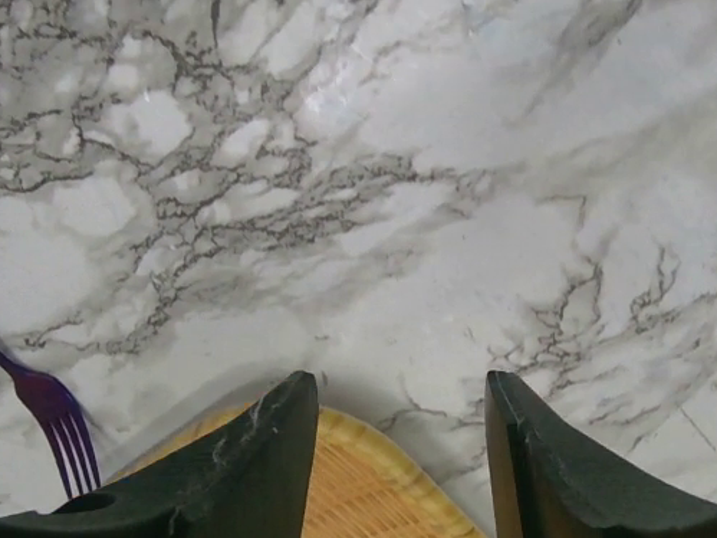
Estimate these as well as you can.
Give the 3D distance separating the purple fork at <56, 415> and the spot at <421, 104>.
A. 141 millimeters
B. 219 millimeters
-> B.
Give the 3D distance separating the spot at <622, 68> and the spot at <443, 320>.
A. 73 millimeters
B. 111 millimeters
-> B.
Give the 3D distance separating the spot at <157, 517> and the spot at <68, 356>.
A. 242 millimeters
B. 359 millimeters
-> A.
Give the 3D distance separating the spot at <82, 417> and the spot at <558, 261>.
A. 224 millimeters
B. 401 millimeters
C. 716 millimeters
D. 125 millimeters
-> A.
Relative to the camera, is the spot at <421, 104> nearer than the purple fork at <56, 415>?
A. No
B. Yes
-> B.
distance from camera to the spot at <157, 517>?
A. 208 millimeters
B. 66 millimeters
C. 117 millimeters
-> B.
